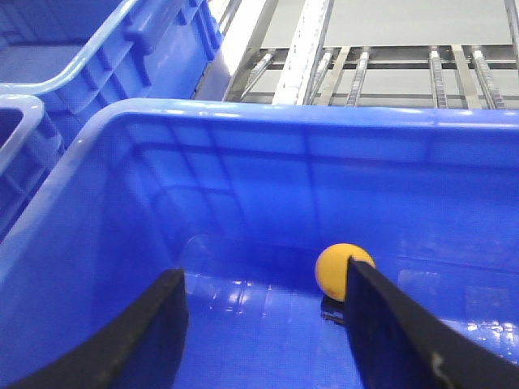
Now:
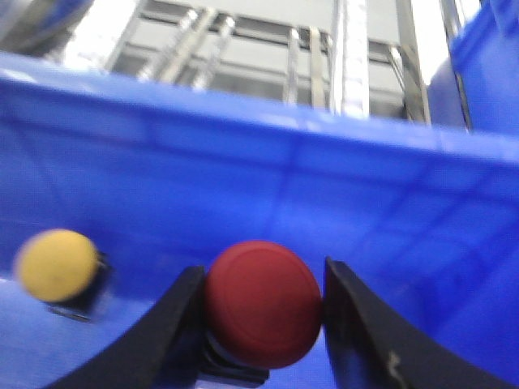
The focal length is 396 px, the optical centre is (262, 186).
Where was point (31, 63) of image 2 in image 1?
[333, 111]
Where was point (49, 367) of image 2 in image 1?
[328, 366]
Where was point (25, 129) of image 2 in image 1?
[317, 163]
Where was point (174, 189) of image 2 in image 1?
[434, 202]
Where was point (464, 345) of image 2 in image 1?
out of view
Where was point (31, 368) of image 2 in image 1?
[313, 366]
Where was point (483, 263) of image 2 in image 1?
out of view
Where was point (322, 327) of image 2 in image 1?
on the gripper
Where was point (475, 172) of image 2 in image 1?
out of view
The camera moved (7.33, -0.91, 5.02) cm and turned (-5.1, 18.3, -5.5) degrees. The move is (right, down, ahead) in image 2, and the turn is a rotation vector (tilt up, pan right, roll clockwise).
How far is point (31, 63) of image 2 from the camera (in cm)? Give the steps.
Same point in image 1: (333, 111)
Lens distortion: small
Without the rotation = (333, 111) rotated by (5.1, -18.3, 5.5) degrees = (214, 76)
Shift in x = 214 - 31 = 183 px
Pixels from centre = 214 - 262 = -48 px
Depth = (focal length · move right - pixels from centre · move ahead) / shift = (396 · 7.33 - (-48) · 5.02) / 183 = (2902.68 - (-240.96)) / 183 = 3143.64 / 183 = 17.2 cm
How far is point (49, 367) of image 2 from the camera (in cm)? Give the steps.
Same point in image 1: (328, 366)
Lens distortion: small
Without the rotation = (328, 366) rotated by (5.1, -18.3, 5.5) degrees = (185, 325)
Shift in x = 185 - 49 = 136 px
Pixels from centre = 185 - 262 = -77 px
Depth = (focal length · move right - pixels from centre · move ahead) / shift = (396 · 7.33 - (-77) · 5.02) / 136 = (2902.68 - (-386.54)) / 136 = 3289.22 / 136 = 24.2 cm
